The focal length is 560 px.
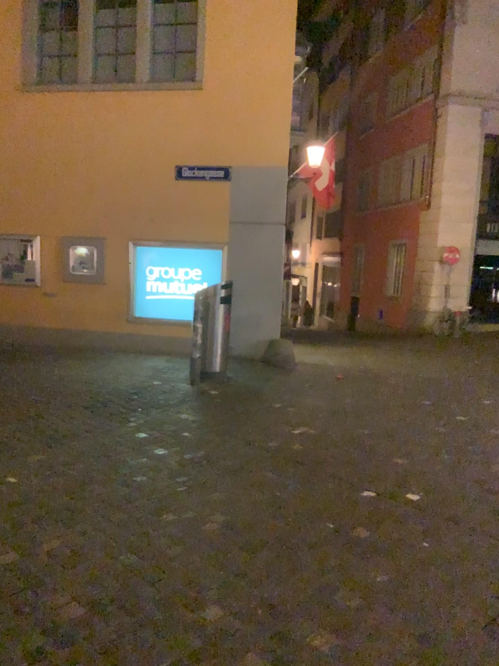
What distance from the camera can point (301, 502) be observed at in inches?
139

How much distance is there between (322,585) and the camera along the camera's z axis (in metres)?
2.61

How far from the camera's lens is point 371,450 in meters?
4.56

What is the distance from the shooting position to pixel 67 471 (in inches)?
152

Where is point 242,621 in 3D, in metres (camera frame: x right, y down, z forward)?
(-0.03, 1.24, 2.33)

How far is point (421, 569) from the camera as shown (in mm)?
2777

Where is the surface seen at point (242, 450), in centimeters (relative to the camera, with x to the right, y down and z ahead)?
(-5, 100, 447)

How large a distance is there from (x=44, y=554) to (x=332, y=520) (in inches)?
63.0

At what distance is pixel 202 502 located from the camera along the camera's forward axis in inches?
136

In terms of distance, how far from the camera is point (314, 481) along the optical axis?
387cm

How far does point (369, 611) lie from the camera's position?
7.95ft

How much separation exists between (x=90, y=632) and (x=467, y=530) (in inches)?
84.9

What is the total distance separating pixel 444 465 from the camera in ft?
14.1

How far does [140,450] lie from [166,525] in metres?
1.29

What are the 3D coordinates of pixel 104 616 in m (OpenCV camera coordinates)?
(-0.61, 1.22, 2.33)
